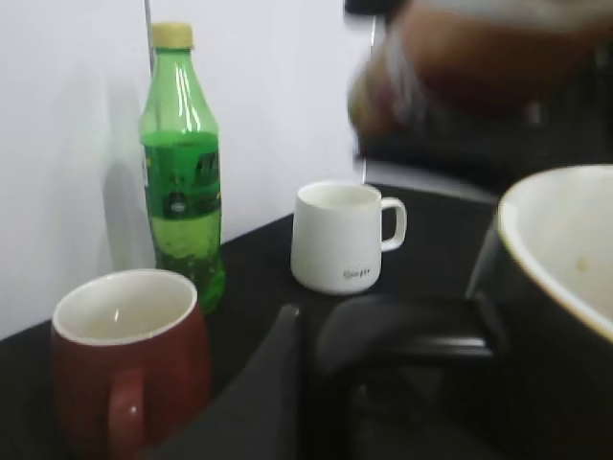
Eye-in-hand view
(1) quick q: the green bottle at pixel 181,162 farther from cam than the red mug at pixel 129,349?
Solution: yes
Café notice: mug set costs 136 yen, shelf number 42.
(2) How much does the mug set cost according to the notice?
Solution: 136 yen
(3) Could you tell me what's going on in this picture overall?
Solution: A few mugs and a green plastic bottle with a yellow cap stand on a dark surface in front of a pale wall. One mug is red, one is white, and a dark one with a pale inside is partly in view on the right. Blurry dark parts loom close to the camera.
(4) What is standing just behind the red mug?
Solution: A green bottle
(5) what is distance of the point at 172,149 to the camera
Answer in a sentence.
Solution: The camera's distance to the point at 172,149 comes out to 35.9 cm.
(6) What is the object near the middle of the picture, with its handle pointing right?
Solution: A white mug
